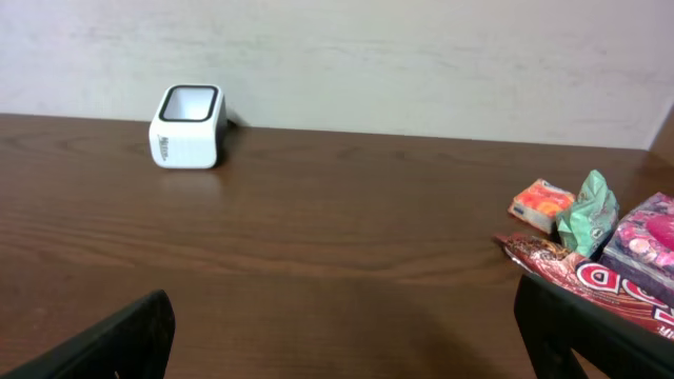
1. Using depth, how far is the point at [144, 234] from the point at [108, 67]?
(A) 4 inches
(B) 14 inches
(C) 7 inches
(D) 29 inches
B
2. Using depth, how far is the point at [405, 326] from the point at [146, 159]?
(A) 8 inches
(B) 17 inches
B
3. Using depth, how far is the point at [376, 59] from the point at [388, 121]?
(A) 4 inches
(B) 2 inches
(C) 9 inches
A
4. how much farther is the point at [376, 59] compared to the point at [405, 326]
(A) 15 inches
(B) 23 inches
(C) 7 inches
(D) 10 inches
D
